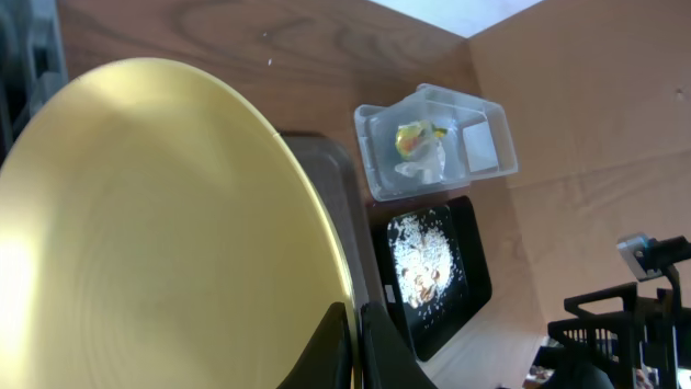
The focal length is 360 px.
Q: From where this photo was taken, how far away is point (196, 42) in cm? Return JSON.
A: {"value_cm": 34.2}
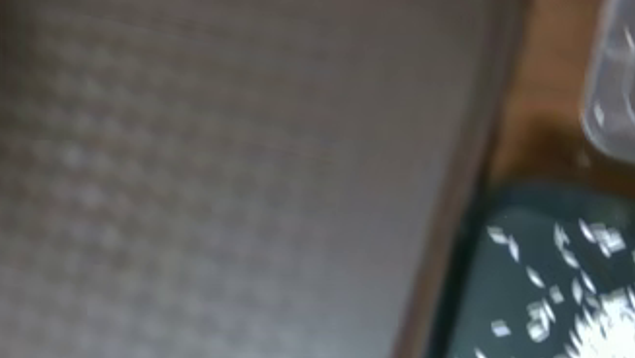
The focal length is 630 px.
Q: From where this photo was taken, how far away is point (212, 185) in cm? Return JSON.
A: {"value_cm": 31.6}
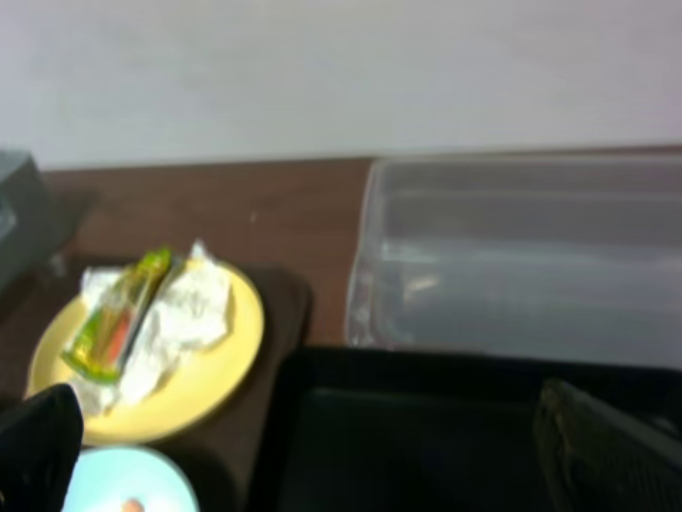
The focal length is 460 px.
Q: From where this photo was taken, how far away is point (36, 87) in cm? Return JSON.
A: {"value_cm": 56.1}
